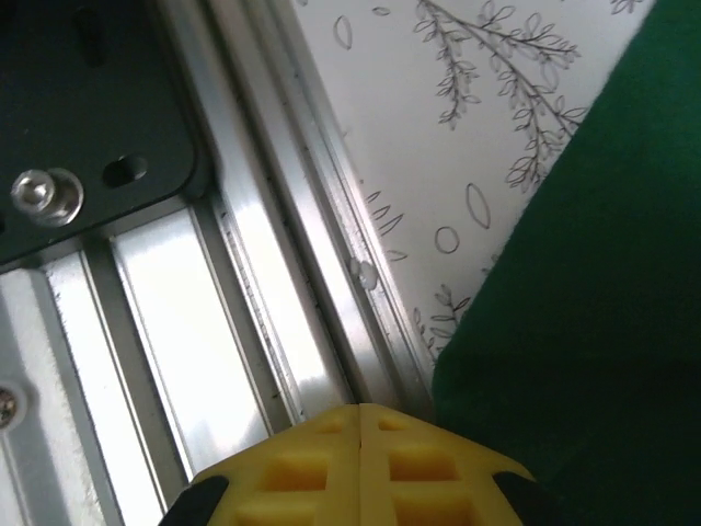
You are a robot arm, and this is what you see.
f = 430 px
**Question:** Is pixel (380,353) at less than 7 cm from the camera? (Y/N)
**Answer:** N

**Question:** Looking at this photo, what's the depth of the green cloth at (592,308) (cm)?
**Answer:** About 9.5 cm

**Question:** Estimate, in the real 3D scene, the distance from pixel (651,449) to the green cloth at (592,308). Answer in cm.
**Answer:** About 3.3 cm

